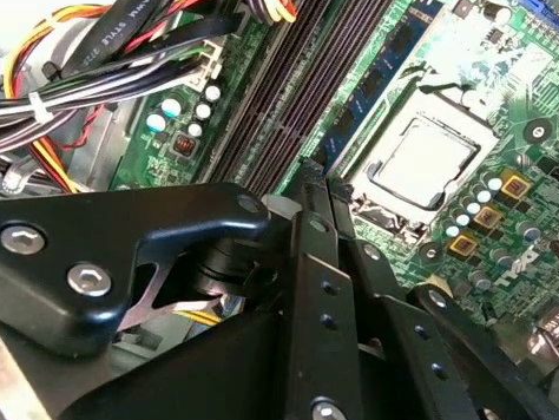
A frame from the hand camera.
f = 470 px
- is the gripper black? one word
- Yes
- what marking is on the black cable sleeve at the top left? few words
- small printed white lettering
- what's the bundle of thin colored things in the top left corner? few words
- wires and cables
- Guess how far pixel <124, 385> is from the lens. (in centimetres)
- 6.1 cm
